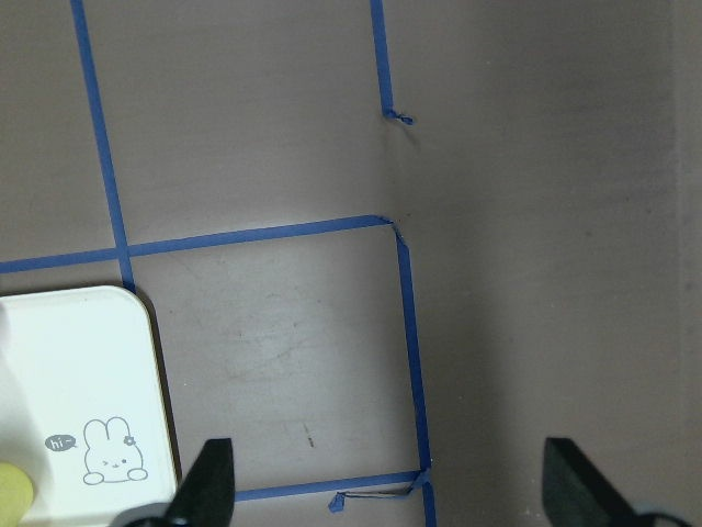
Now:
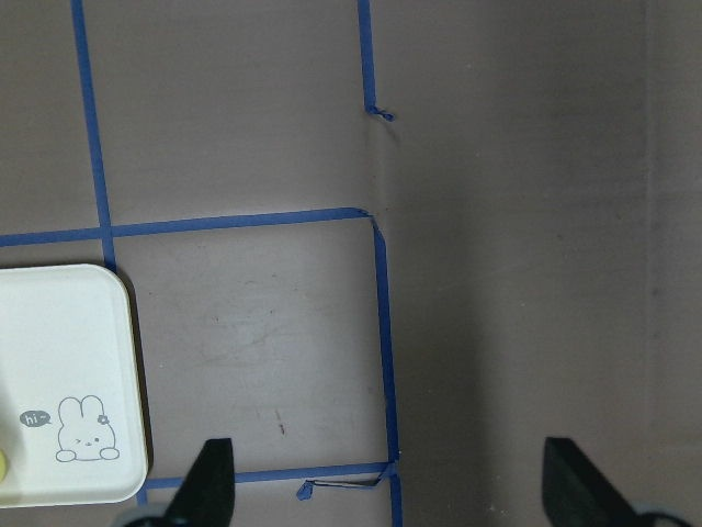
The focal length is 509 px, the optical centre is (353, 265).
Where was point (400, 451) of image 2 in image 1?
[432, 459]
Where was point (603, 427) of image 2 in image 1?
[638, 426]
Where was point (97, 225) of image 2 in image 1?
[113, 246]
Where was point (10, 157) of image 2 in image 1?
[20, 180]
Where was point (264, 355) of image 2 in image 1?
[290, 368]
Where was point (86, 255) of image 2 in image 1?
[103, 276]
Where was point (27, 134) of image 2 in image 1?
[37, 155]
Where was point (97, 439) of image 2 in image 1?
[124, 461]
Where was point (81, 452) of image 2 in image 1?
[109, 474]
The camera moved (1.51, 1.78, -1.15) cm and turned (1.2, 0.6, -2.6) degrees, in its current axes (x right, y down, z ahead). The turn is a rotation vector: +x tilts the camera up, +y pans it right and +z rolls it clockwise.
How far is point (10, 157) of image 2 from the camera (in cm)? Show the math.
Match in image 1: (20, 180)
Lens distortion: small
Corrected for the turn = (20, 180) rotated by (-1.2, -0.6, 2.6) degrees = (18, 175)
Parallax in y = 175 - 157 = 18 px
Pixels from centre = 175 - 265 = -90 px
Depth = (focal length * move down - pixels from centre * move ahead) / parallax = (509 * 1.78 - (-90) * (-1.15)) / 18 = (906.02 - 103.5) / 18 = 802.52 / 18 = 44.6 cm
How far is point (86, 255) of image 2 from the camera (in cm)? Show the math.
Match in image 1: (103, 276)
Lens distortion: small
Corrected for the turn = (103, 276) rotated by (-1.2, -0.6, 2.6) degrees = (96, 275)
Parallax in y = 275 - 255 = 20 px
Pixels from centre = 275 - 265 = 10 px
Depth = (focal length * move down - pixels from centre * move ahead) / parallax = (509 * 1.78 - 10 * (-1.15)) / 20 = (906.02 - (-11.5)) / 20 = 917.52 / 20 = 45.9 cm
